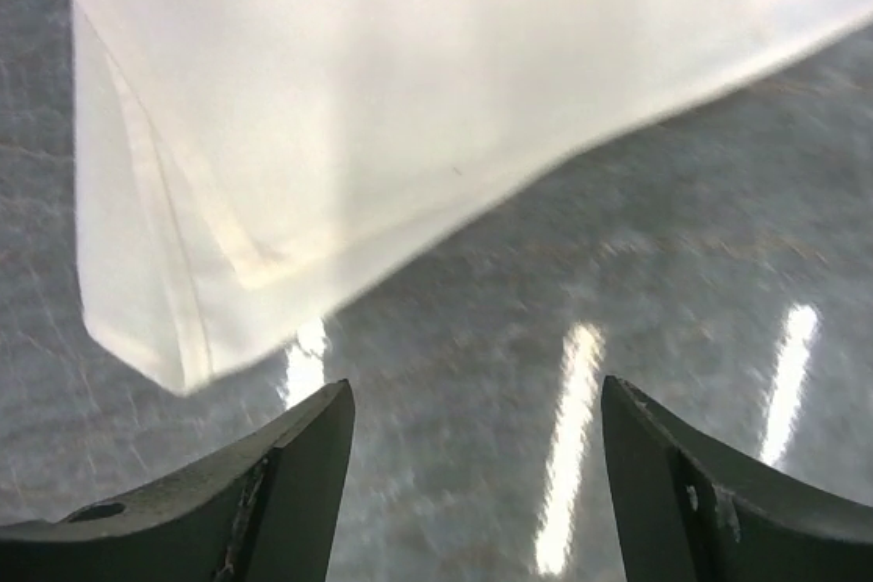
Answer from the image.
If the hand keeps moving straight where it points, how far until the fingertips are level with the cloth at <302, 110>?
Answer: Around 4.4 in to go.
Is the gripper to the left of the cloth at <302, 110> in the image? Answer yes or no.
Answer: No
